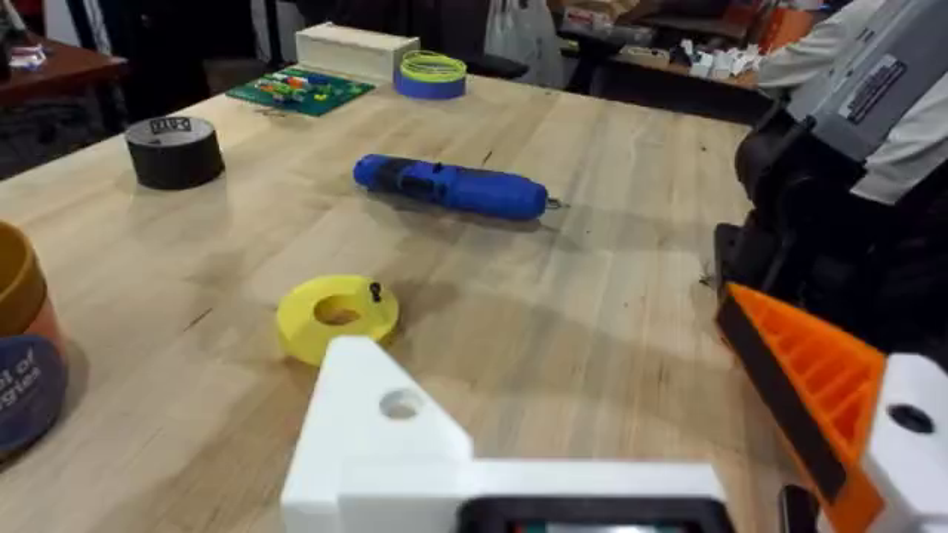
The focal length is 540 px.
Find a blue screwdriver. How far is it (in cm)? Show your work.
Position in the image: (452, 188)
Edge pixels: (352, 172), (548, 202)
Size in pixels = √((548 - 352)² + (202 - 172)²) = 198 px
Actual size ≈ 21.1 cm
Distance = focal length × actual size / size in pixels = 540 × 21.1 / 198 = 57.5 cm
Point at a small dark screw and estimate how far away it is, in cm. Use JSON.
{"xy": [374, 290], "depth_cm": 41.0}
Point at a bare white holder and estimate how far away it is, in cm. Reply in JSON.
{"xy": [388, 431], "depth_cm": 12.5}
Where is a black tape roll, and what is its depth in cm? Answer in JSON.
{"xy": [172, 148], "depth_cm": 54.4}
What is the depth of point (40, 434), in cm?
31.7
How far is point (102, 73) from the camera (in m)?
1.204
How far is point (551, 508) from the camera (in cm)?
9.8
